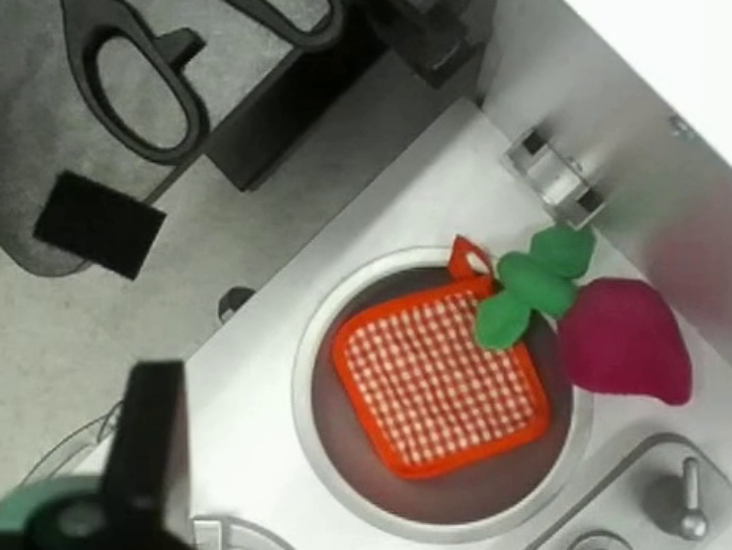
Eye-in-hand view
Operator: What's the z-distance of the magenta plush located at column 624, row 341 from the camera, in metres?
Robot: 0.600 metres
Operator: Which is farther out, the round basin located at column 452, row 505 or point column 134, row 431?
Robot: The round basin located at column 452, row 505
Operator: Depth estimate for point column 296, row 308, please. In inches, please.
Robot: 25.4 inches
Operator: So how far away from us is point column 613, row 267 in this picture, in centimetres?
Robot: 62.0 centimetres
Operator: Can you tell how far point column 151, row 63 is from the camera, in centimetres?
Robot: 37.9 centimetres
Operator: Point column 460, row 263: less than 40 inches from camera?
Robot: Yes
